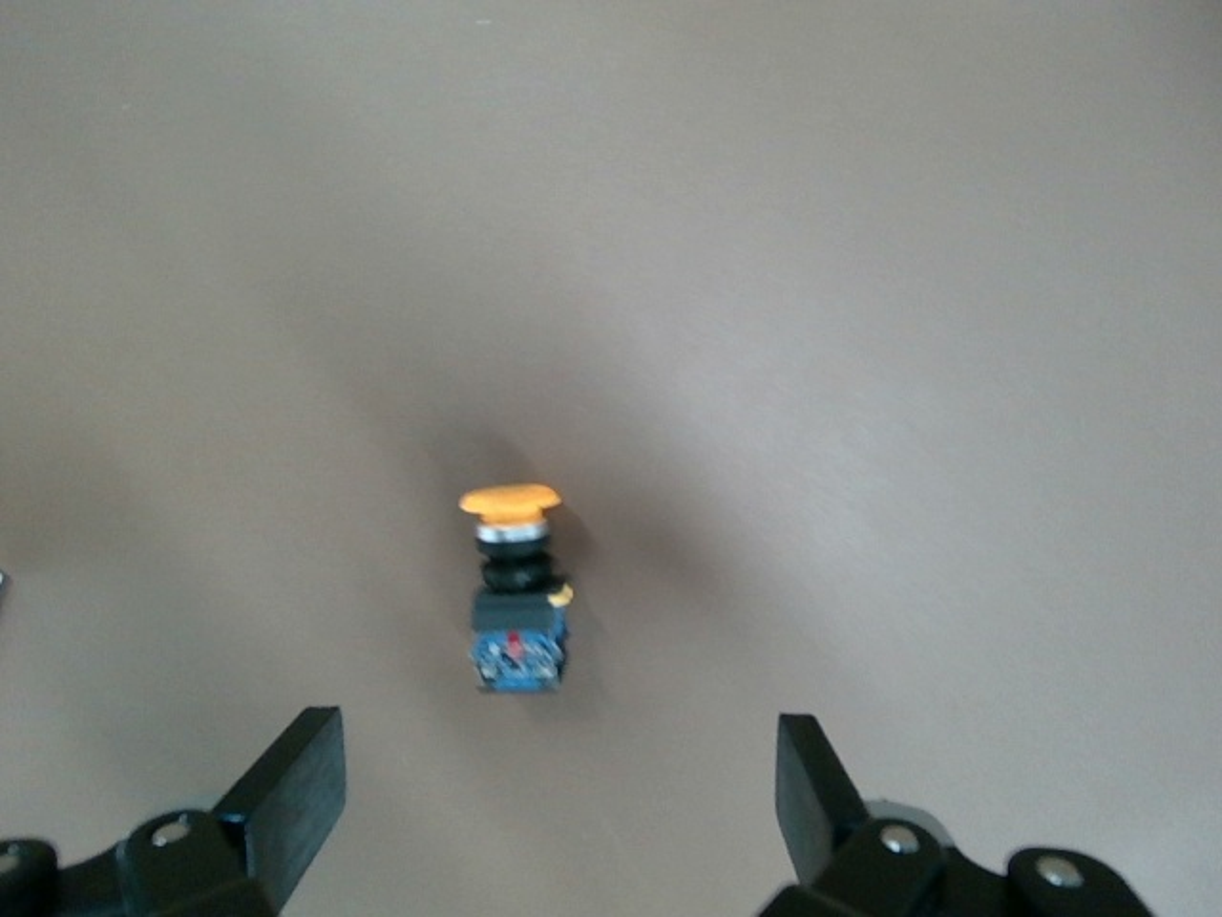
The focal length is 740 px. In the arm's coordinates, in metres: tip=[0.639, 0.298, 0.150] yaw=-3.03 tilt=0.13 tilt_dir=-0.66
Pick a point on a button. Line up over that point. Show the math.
Button: pixel (516, 595)
Going straight down, the gripper lands at: (620, 592)
Offset right in the image ≈ -0.039 m
Offset up in the image ≈ 0.004 m
Image right, in the arm's axes = (cos(yaw), sin(yaw)) = (cos(-3.03), sin(-3.03)) = (-0.994, -0.111)
Image up, in the arm's axes = (-sin(yaw), cos(yaw)) = (0.111, -0.994)
Move = offset right · image right + offset up · image up = -0.039 · (-0.994, -0.111) + 0.004 · (0.111, -0.994) = (0.039, 0.000) m
New position = tip + move = (0.639, 0.298) + (0.039, 0.000) = (0.678, 0.298) m
Length of the move = √(0.039² + 0.000²) = 0.039 m
Lined up to begin with (within 0.02 m)? 0.039 ≥ 0.02, so no
